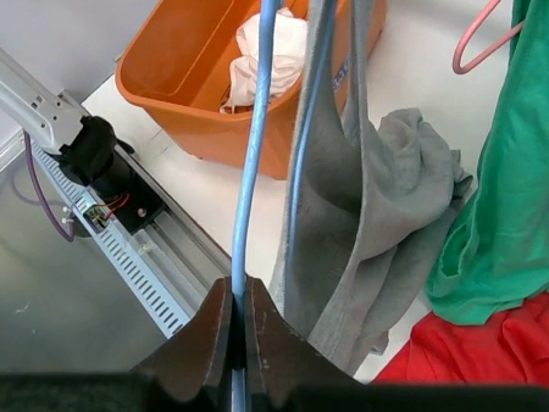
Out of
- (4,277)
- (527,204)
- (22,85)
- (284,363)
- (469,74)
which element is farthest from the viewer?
(4,277)

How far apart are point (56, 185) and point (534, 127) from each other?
0.715m

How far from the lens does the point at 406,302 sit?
0.474 m

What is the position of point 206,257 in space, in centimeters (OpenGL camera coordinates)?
(-9.2, -7.0, -63.5)

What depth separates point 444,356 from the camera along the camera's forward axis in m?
0.477

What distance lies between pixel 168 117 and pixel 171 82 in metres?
0.156

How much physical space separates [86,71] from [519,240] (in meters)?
0.821

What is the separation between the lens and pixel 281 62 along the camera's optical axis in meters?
0.671

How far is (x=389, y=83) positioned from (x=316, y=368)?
66.2cm

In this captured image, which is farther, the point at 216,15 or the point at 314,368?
the point at 216,15

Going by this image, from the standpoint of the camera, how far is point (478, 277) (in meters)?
0.482

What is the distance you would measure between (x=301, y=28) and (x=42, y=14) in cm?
46.1

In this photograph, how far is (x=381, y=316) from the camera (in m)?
0.468

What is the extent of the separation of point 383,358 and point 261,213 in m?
0.244

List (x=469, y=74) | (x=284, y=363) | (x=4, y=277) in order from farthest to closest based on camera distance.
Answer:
(x=4, y=277)
(x=469, y=74)
(x=284, y=363)

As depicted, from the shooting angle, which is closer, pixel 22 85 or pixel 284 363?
pixel 284 363

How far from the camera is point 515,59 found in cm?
30.2

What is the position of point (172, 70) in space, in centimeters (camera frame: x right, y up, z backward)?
(-15.2, 20.2, -70.8)

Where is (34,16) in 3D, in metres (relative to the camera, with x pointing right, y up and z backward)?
(-0.411, 0.325, -0.801)

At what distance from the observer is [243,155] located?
0.604m

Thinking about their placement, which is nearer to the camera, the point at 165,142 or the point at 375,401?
the point at 375,401

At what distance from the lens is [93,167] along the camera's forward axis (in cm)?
63.4

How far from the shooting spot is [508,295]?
0.463 metres
